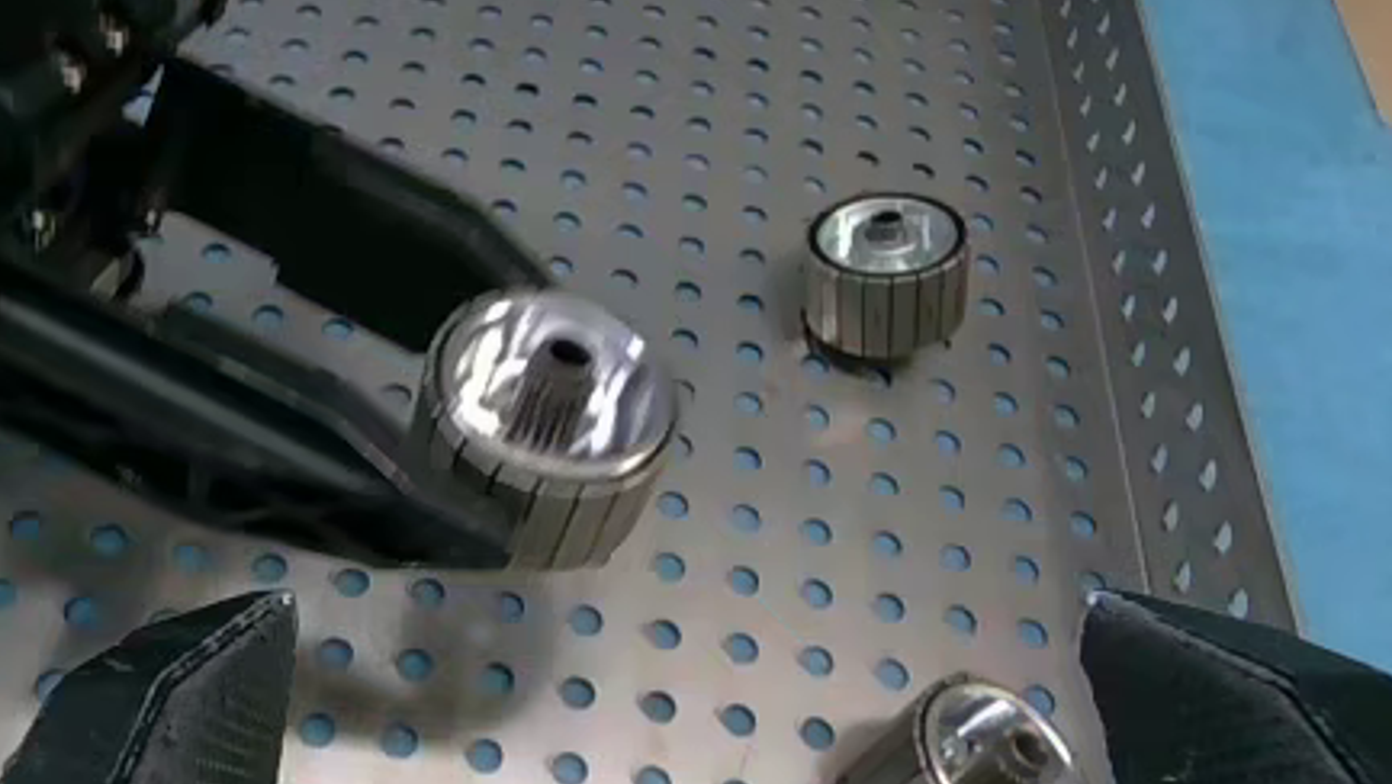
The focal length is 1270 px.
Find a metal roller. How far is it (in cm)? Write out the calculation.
Position in the image: (541, 400)
Edges: (467, 309), (634, 521)
Apparent span = √((634 - 467)² + (521 - 309)²) = 270 px
Physical span ≈ 3.6 cm
Distance from the camera = focal length · physical span / apparent span = 1270 · 3.6 / 270 = 16.9 cm
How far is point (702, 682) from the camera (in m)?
0.23
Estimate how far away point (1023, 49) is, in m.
0.36
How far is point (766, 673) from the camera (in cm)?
23.5
